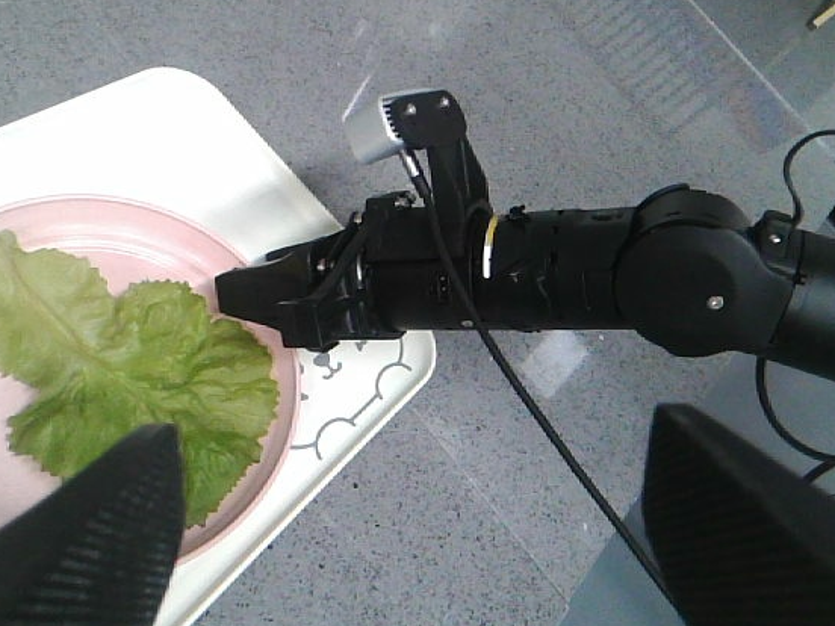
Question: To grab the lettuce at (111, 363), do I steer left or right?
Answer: For the lettuce at (111, 363), it's left.

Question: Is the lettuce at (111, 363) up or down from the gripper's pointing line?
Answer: Move the gripper down.

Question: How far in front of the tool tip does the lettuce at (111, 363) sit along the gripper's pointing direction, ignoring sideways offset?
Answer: 8.8 in.

